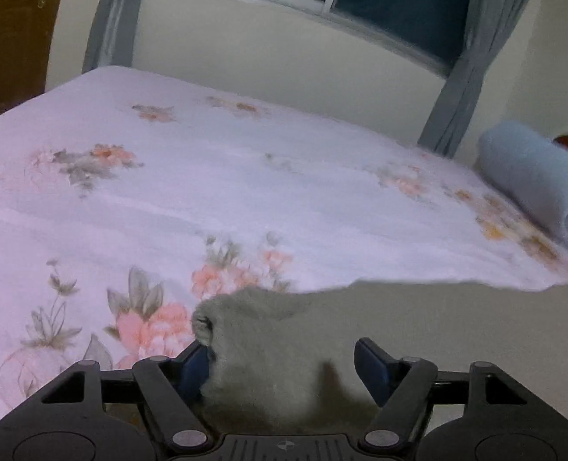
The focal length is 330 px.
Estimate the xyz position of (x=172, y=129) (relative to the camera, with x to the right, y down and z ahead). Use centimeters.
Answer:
(-18.0, -16.9, 49.2)

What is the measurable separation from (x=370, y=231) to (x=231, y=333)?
0.255m

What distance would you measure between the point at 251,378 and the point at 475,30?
6.321 ft

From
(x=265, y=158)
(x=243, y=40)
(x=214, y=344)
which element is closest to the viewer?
(x=214, y=344)

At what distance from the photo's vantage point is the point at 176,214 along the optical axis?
288 millimetres

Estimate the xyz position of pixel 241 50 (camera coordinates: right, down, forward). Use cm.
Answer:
(-19.0, -83.3, 131.9)

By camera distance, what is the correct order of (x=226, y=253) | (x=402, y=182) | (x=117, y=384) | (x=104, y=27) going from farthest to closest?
1. (x=104, y=27)
2. (x=402, y=182)
3. (x=226, y=253)
4. (x=117, y=384)

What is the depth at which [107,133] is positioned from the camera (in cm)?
40.7

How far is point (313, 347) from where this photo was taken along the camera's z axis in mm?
172

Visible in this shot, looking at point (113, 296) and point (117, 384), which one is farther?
point (113, 296)

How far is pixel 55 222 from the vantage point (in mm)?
221

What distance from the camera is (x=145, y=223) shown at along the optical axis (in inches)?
10.28

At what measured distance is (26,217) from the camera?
21.2 cm

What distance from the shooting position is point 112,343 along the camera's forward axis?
0.525ft

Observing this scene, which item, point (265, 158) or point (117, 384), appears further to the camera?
point (265, 158)

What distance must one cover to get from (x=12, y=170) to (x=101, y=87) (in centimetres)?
47.2

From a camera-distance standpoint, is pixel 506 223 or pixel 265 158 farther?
pixel 506 223

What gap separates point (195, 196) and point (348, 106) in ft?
4.620

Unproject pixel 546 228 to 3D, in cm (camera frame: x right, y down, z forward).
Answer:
(90.2, -3.6, 85.3)

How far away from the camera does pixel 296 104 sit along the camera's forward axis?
1.493 m

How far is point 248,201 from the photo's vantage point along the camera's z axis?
0.349 meters

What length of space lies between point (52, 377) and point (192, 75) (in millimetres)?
1474

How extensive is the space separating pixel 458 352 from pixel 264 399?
15.9cm
